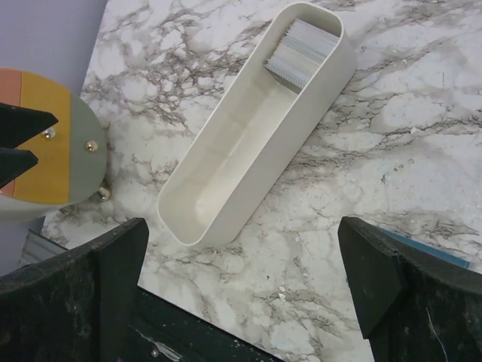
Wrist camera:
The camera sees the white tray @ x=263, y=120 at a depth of 484 mm.
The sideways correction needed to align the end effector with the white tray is 18 mm to the right.
